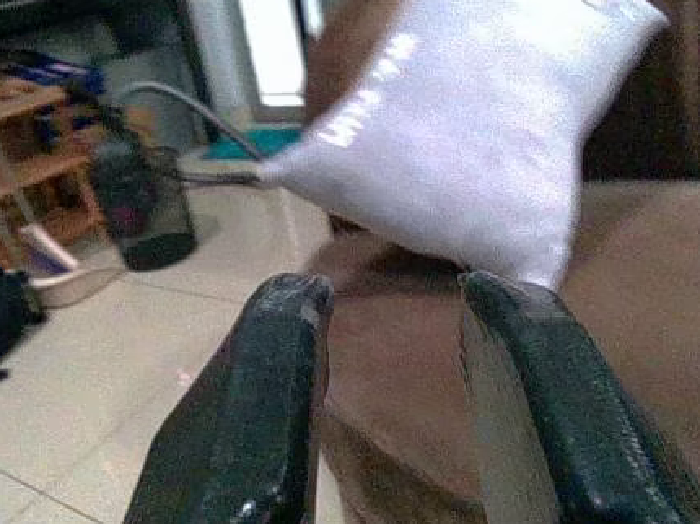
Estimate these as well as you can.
From the lens, the spot at pixel column 593, row 0 is about 64.8 cm away.
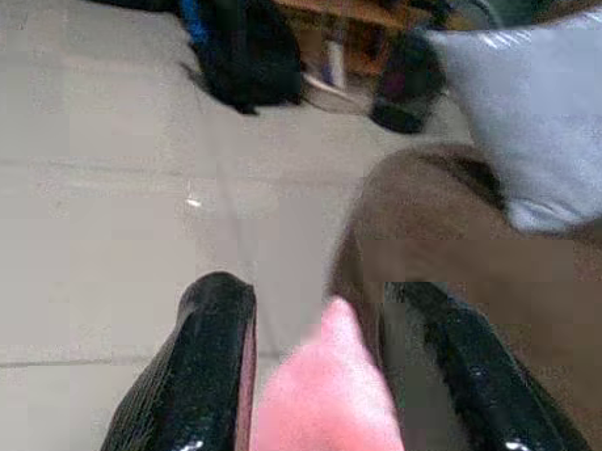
From the lens, the spot at pixel column 577, row 362 is about 41.9 cm away.
